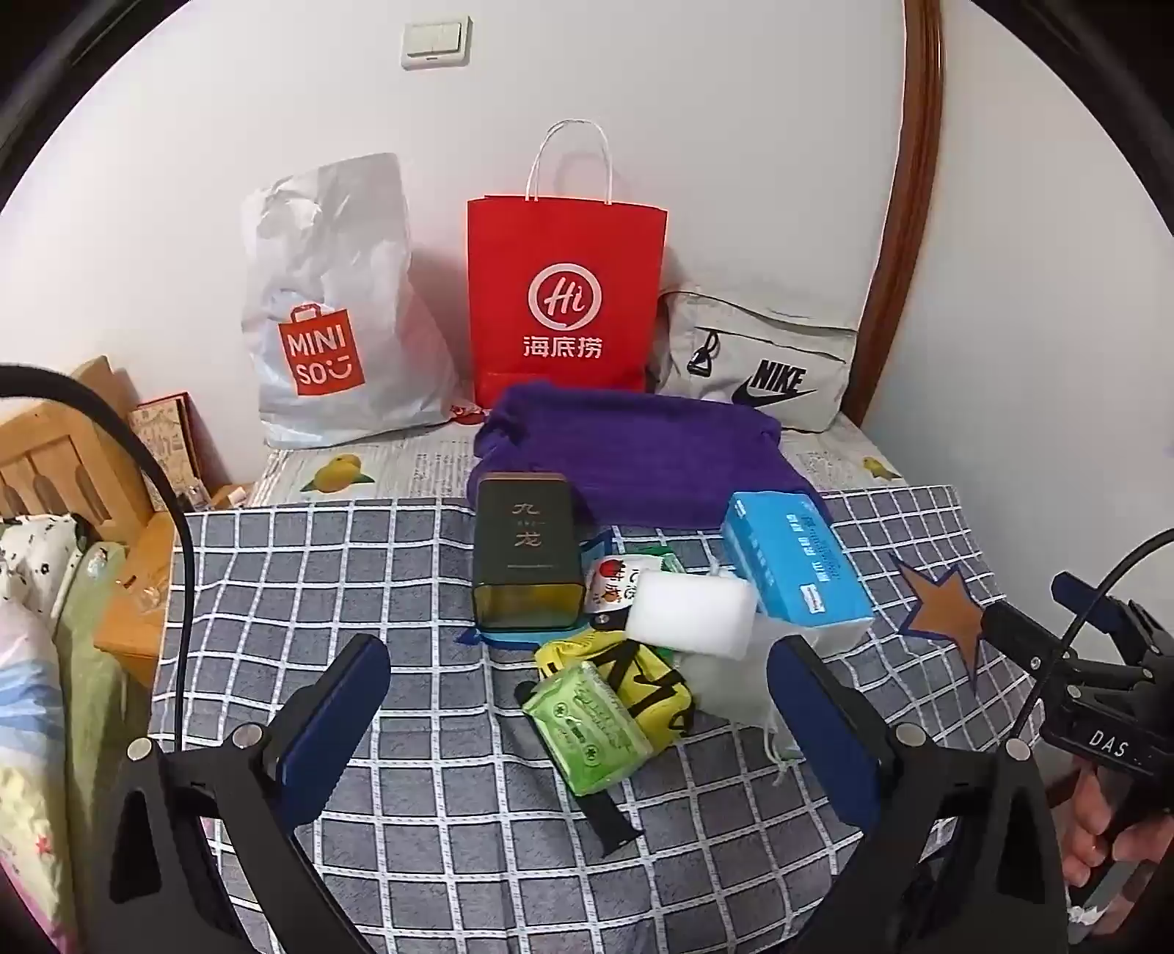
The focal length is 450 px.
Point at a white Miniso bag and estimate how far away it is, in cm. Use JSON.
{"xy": [352, 359], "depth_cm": 40.8}
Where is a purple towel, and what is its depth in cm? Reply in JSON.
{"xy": [642, 459], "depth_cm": 52.0}
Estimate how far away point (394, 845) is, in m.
0.205
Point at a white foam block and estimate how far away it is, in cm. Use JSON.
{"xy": [679, 610], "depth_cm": 28.5}
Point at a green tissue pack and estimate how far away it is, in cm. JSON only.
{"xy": [596, 743], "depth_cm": 23.9}
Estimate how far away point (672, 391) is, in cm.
60.2
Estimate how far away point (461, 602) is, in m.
0.352
